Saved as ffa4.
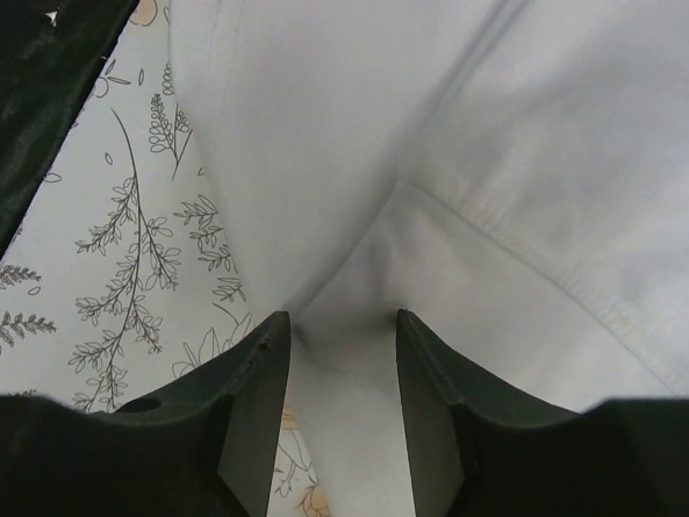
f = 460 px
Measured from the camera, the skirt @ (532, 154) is 15.7 centimeters away.
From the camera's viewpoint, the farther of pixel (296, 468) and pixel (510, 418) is pixel (296, 468).
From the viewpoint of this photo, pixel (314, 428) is 17.8 centimeters away.
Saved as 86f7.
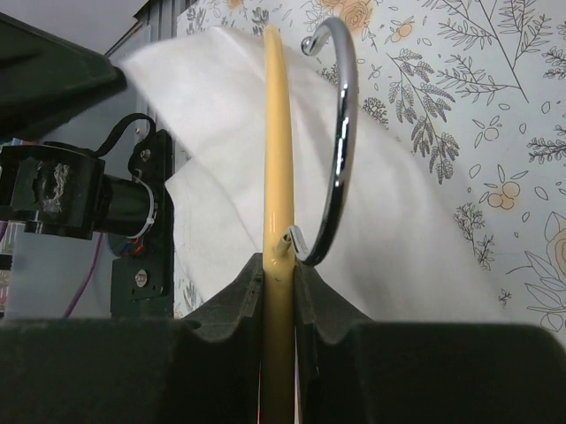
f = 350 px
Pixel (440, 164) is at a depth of 22.4 centimeters.
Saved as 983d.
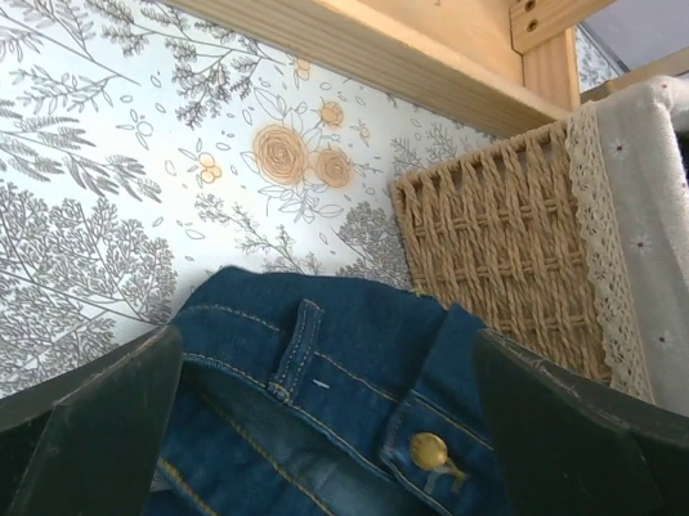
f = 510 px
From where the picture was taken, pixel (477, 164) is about 31.5 centimeters away.
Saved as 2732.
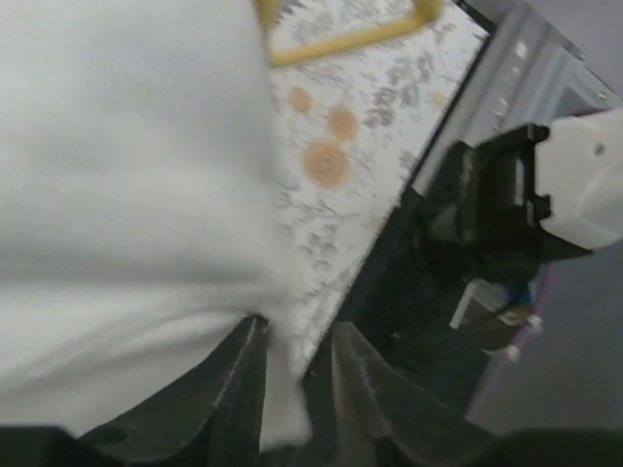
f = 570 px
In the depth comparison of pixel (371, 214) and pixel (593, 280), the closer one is pixel (371, 214).
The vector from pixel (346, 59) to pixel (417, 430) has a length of 44.5 centimeters.
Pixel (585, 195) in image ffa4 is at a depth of 16.0 centimeters.
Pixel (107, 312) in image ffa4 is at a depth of 17.0 centimeters.
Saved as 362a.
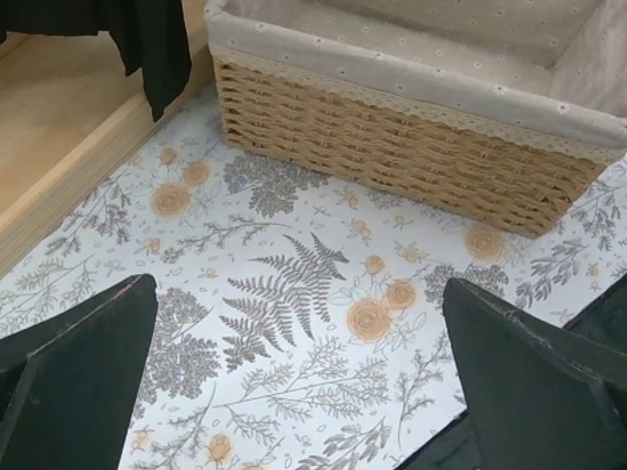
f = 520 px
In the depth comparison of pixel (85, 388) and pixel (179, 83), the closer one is pixel (85, 388).
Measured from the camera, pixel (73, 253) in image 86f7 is 51.5 centimeters away.
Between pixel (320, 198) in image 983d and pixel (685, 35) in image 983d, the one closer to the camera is pixel (320, 198) in image 983d.
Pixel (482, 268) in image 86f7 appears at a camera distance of 19.9 centimeters.
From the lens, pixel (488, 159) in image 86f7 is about 20.8 centimeters away.
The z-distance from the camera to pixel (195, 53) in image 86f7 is 22.2 centimeters.
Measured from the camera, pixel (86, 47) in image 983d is 26.1 centimeters away.
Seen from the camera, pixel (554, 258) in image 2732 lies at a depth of 34.6 centimeters.
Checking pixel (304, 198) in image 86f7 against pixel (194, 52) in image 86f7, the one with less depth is pixel (304, 198) in image 86f7.
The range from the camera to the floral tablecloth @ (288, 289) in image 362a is 50.6 centimeters.
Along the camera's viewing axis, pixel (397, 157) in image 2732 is 47.8 centimeters out.
